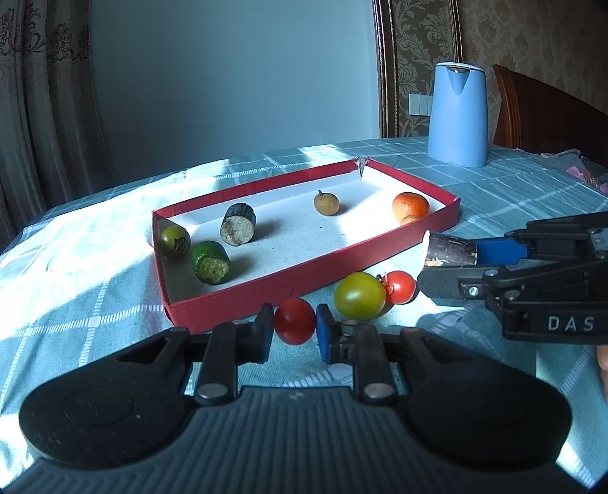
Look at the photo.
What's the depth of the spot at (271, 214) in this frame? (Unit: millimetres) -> 346 millimetres
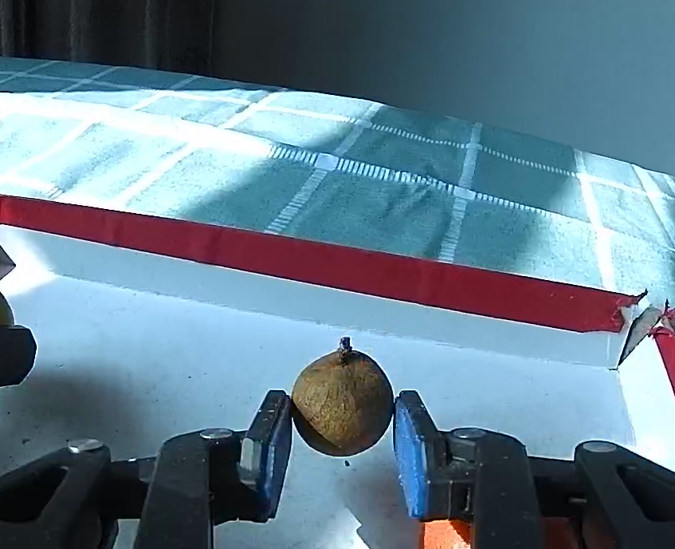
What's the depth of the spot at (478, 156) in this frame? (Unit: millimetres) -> 435 millimetres
